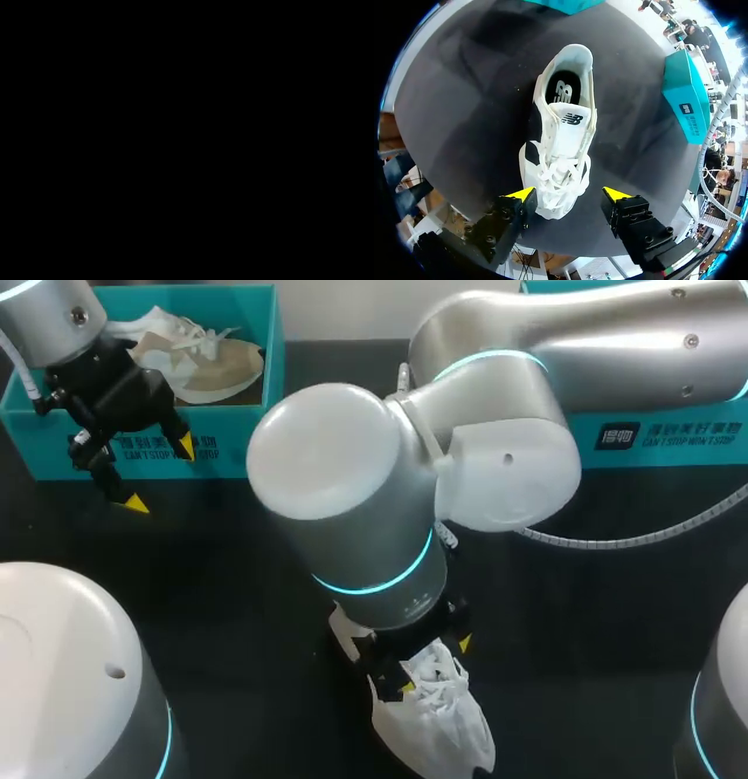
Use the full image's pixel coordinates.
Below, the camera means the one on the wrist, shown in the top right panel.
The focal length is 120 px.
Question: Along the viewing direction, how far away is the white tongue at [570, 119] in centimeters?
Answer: 12.2 cm

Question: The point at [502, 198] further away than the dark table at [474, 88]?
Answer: no

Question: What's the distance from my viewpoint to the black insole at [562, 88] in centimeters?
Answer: 19.6 cm

